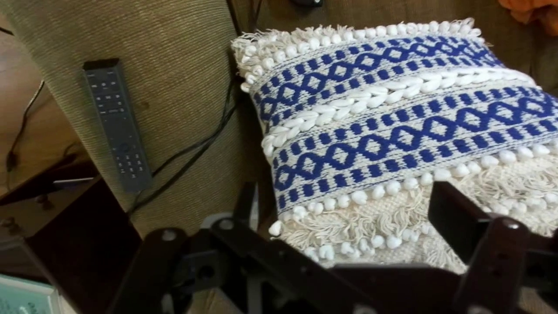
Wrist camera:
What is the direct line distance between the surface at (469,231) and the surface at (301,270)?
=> approximately 0.081 metres
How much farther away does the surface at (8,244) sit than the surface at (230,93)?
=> approximately 0.084 metres
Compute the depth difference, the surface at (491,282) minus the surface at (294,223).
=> approximately -0.294 metres
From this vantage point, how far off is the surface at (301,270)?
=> approximately 0.086 metres
